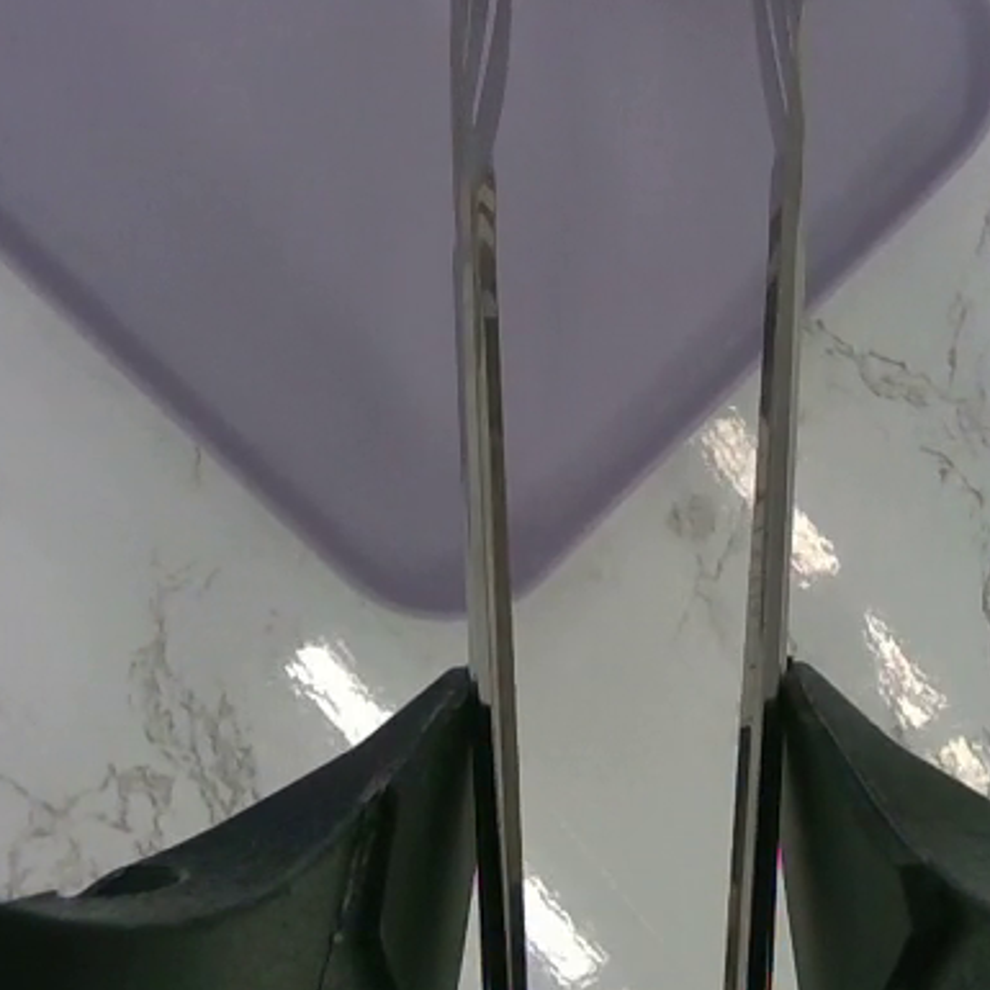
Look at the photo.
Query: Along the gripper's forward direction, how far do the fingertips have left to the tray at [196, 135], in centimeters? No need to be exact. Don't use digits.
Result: sixteen centimetres
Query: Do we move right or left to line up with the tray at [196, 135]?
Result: left
